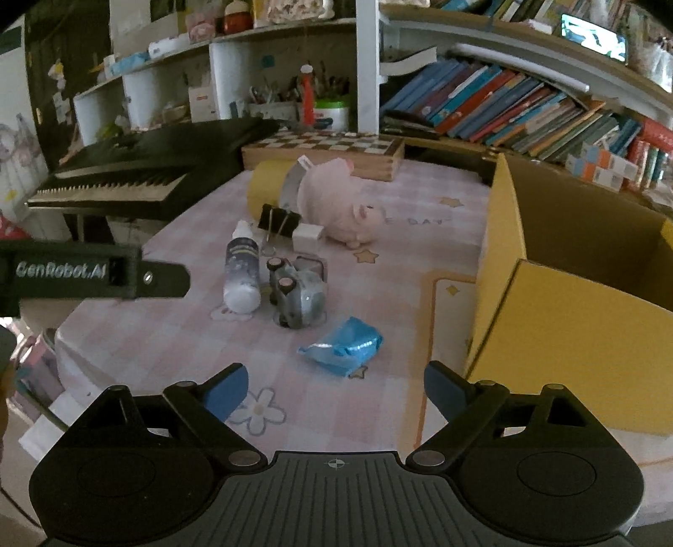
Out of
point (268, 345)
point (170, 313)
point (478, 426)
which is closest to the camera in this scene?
point (478, 426)

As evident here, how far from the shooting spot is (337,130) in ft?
2.19

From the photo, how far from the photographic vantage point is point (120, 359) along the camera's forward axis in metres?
0.23

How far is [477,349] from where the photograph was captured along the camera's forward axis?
0.18 metres

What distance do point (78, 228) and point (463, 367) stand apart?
1340 millimetres

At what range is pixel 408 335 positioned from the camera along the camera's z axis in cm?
25.1

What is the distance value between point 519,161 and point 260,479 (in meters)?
0.34

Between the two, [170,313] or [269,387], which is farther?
[170,313]

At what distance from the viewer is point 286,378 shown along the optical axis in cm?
22.2

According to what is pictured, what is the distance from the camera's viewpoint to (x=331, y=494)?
0.152 feet

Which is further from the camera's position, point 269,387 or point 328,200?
point 328,200

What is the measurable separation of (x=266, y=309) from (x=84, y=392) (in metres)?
0.19

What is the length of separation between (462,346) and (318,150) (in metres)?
0.40

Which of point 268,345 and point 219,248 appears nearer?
point 268,345

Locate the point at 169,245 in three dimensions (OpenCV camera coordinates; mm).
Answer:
(-220, -59, 365)

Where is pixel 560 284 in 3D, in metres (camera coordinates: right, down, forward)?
(0.107, -0.003, 0.124)

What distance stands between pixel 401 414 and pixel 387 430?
0.051 feet

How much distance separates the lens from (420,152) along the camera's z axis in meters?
0.61

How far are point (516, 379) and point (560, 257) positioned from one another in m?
0.22

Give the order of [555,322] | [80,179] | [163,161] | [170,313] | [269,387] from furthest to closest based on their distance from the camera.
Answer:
[80,179] > [163,161] > [170,313] > [269,387] > [555,322]

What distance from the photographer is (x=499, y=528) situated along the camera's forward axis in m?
0.03

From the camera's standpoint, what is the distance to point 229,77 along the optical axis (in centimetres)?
68.2

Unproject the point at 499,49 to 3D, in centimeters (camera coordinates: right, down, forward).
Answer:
(37.1, -55.5, 49.0)
